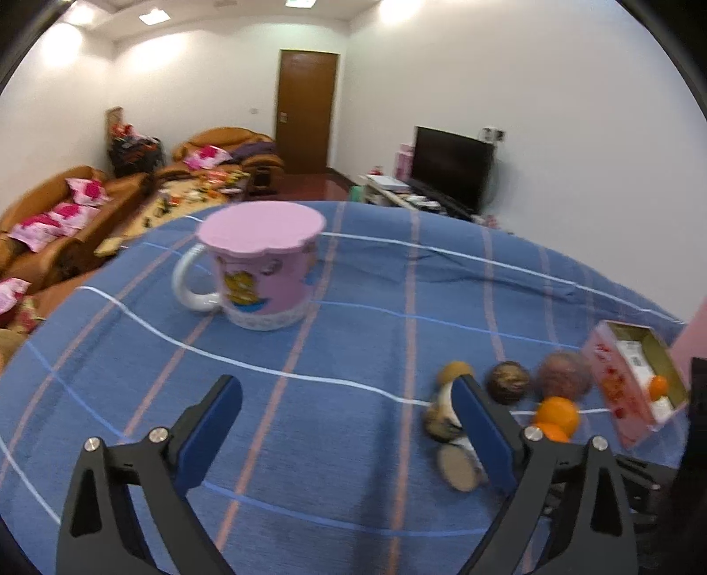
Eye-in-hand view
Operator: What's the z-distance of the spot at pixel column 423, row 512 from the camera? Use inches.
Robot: roughly 4.5 inches
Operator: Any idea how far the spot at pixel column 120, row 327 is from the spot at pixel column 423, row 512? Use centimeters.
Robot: roughly 26.3 centimeters
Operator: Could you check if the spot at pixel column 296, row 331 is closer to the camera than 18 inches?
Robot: yes
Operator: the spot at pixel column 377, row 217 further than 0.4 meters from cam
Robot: no
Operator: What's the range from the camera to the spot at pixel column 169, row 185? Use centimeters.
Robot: roughly 178.3 centimeters
